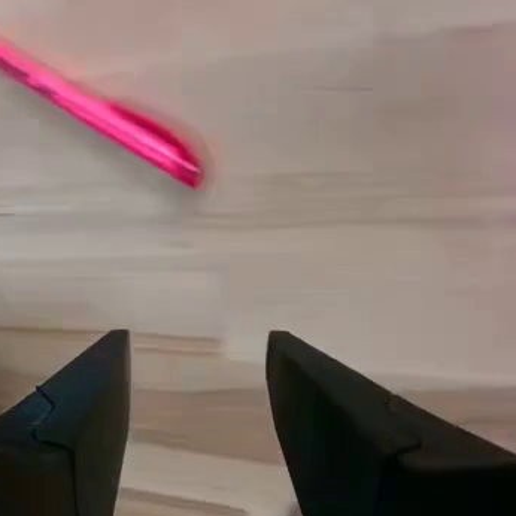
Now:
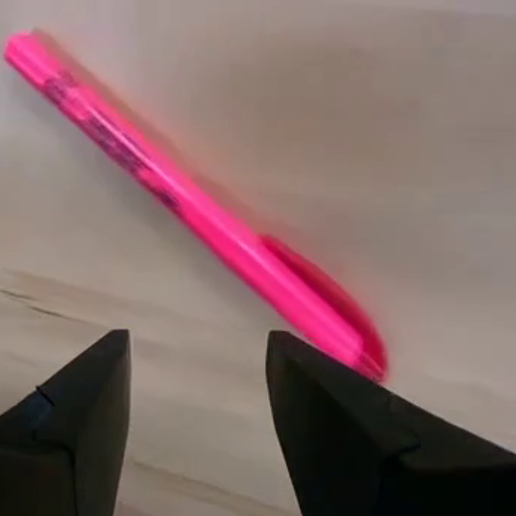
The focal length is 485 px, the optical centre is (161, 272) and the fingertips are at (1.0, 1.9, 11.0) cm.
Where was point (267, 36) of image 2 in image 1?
out of view
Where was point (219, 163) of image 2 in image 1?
[78, 68]
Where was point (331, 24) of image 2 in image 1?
out of view
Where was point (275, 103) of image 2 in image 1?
[96, 21]
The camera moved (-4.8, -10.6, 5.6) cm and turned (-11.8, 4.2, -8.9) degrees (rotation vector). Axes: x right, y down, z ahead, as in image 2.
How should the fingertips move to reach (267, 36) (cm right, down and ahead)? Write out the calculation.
Match in image 1: out of view, so can't triangulate
Depth by eye: about 11.1 cm
Right of the camera = (x - centre x) * depth / focal length = (267 - 161) * 11.1 / 485 = 2.4 cm
Down from the camera = (y - centre y) * depth / focal length = (36 - 272) * 11.1 / 485 = -5.4 cm
From the fingertips = (right, down, depth) - fingertips = (2.4, -5.4, 11.1) - (1.0, 1.9, 11.0) = (1.4, -7.3, 0.1) cm
Is that point where the fingertips would close? no
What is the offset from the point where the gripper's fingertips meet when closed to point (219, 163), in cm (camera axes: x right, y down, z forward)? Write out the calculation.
Match in image 1: (78, 68)
Lens distortion: small
Without the rotation = (78, 68) rotated by (11.8, -4.2, 8.9) degrees = (74, -82)
Shift in y = -82 - 163 = -245 px
Pixels from centre = -82 - 272 = -354 px
Depth = (focal length * move down - pixels from centre * move ahead) / shift = (485 * (-10.6) - (-354) * 5.6) / (-245) = (-5141 - (-1982.4)) / (-245) = -3158.6 / (-245) = 12.9 cm
Right of the camera = (x - centre x) * depth / focal length = (219 - 161) * 12.9 / 485 = 1.5 cm
Down from the camera = (y - centre y) * depth / focal length = (163 - 272) * 12.9 / 485 = -2.9 cm
From the fingertips = (right, down, depth) - fingertips = (1.5, -2.9, 12.9) - (1.0, 1.9, 11.0) = (0.5, -4.8, 1.9) cm
Is that point where the fingertips would close? no
